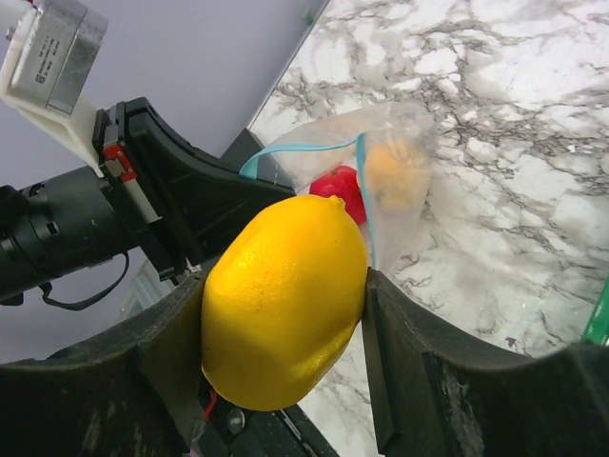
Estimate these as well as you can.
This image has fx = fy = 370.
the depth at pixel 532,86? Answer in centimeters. Approximately 40.0 cm.
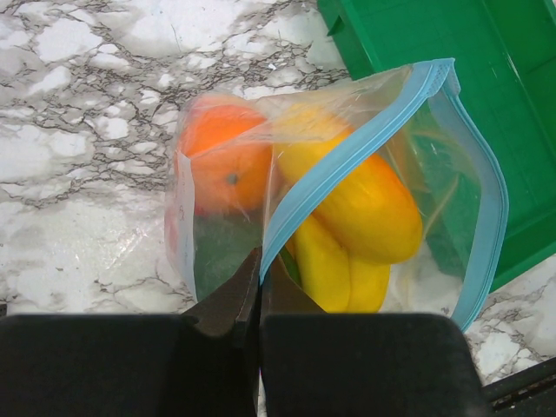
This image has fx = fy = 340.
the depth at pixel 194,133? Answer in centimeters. Approximately 22.7 cm.
